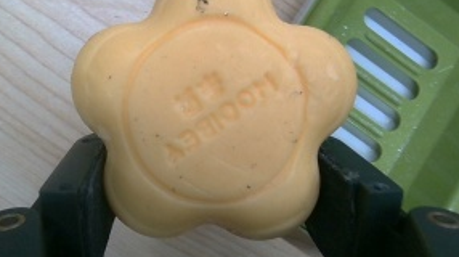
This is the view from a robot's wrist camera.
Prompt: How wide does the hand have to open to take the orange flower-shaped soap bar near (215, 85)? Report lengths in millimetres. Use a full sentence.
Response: The orange flower-shaped soap bar near (215, 85) has a width of 60 millimeters.

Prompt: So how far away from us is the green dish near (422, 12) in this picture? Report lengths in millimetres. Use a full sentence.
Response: The green dish near (422, 12) appears at a camera distance of 164 millimeters.

